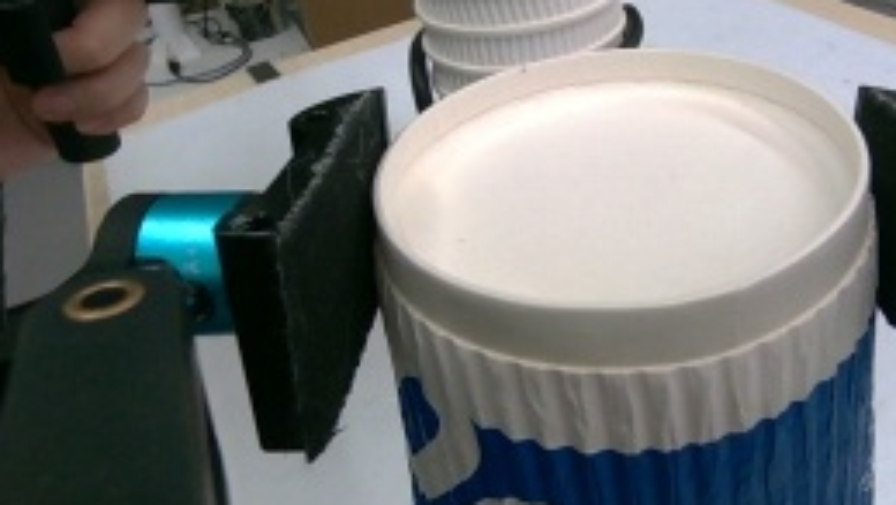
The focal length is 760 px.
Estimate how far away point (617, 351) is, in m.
0.07
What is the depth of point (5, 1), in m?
0.19
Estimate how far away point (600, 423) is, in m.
0.07
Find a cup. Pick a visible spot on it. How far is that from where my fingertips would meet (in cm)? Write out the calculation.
Where the fingertips would meet: pixel (620, 225), depth: about 11.2 cm
Cup: pixel (627, 230), depth: about 8.8 cm
Forward = object depth - fingertip depth = 8.8 - 11.2 = -2.4 cm
Right of the fingertips: about -0.1 cm
Down from the fingertips: about -0.1 cm
Distance = sqrt(forward^2 + right^2 + down^2) = sqrt((-2.4)^2 + (-0.1)^2 + (-0.1)^2) = 2.4 cm
